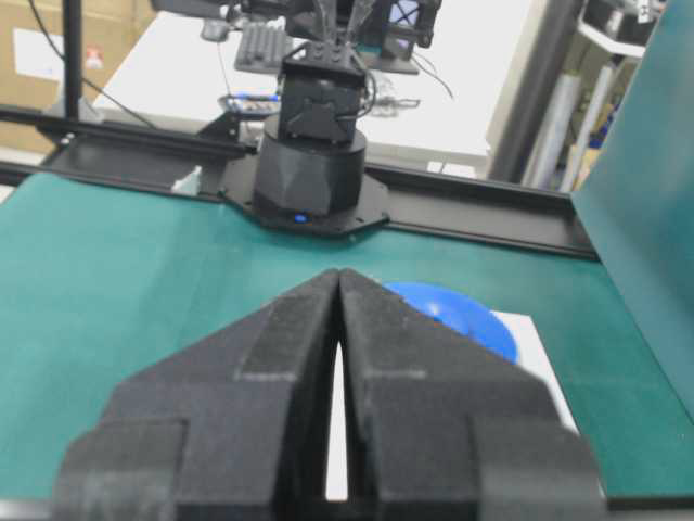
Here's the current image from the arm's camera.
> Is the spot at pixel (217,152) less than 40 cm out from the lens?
No
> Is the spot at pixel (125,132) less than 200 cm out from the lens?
Yes
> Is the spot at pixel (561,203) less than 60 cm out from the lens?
No
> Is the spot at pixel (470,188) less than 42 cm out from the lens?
No
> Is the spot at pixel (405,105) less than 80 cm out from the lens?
No
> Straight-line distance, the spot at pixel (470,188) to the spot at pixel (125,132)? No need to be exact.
Just about 45 cm.
